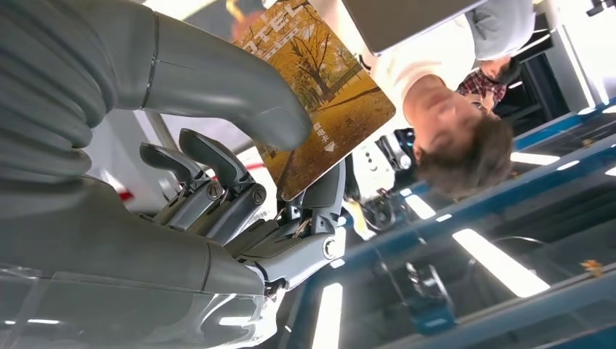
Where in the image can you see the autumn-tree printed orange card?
[319,95]

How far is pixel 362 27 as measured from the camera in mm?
262

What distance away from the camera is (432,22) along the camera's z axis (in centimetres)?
25.0
